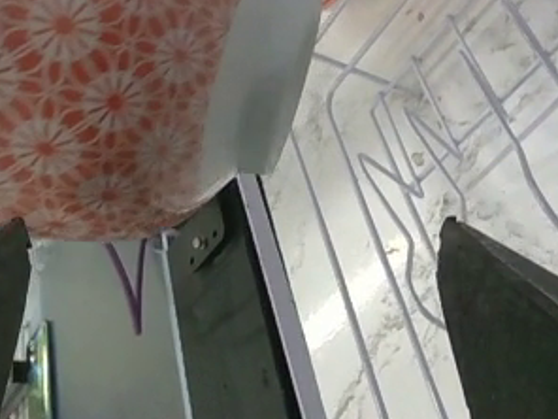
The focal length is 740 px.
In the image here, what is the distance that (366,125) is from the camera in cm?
46.3

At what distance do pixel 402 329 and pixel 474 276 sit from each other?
0.955 feet

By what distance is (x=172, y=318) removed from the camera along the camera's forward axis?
2.108ft

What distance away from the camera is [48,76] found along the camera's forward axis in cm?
13.7

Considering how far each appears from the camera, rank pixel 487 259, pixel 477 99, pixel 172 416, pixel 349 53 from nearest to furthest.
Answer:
1. pixel 487 259
2. pixel 477 99
3. pixel 349 53
4. pixel 172 416

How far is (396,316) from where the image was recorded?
420mm

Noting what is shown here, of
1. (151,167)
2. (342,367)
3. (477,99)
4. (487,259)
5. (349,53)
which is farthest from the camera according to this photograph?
(349,53)

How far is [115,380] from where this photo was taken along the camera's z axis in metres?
0.728

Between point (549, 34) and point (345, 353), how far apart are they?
8.47 inches

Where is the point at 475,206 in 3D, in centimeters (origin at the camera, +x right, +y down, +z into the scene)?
(9.9, -0.2, 38.0)

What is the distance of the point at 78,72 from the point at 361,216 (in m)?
0.332

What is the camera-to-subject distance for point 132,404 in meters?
0.685

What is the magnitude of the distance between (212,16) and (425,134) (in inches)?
11.31

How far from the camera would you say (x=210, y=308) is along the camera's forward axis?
1.932ft

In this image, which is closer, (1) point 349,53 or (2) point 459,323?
(2) point 459,323

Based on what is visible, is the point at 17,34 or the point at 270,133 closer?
the point at 17,34

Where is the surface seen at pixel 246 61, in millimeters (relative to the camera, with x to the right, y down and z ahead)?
(-7, -32, 156)

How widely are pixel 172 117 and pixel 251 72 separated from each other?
0.072 ft

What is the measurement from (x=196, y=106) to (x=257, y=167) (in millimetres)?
31

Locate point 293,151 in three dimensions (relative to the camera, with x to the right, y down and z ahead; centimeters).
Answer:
(1.0, -4.2, 52.7)

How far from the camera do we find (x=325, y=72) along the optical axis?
50.5 cm

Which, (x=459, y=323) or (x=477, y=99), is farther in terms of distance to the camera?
(x=477, y=99)

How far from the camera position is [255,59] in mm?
158
